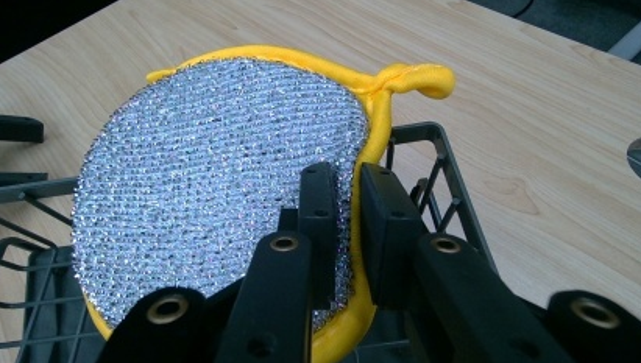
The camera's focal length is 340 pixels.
What distance separates the round scrubber at [222, 181] from the camera? Tell me briefly.
Maybe 4.7 inches.
Q: distance between the round scrubber at [222, 181] and the surface at [612, 288]? Tell me briefly.
That's roughly 8.8 inches.
how far away is the surface at [269, 245] from the surface at [506, 134]
Tell me briefly.
Somewhere around 9.5 inches.
What distance is there between the surface at [144, 44] and the surface at [208, 206]? Tell me briefly.
12.9 inches
please estimate depth for the surface at [470, 318]
Tell me briefly.
The camera is 2.1 inches from the surface at [470, 318].
Identify the one closer to the camera: the surface at [208, 206] or the surface at [612, 288]. Tell me briefly.
The surface at [208, 206] is nearer the lens.
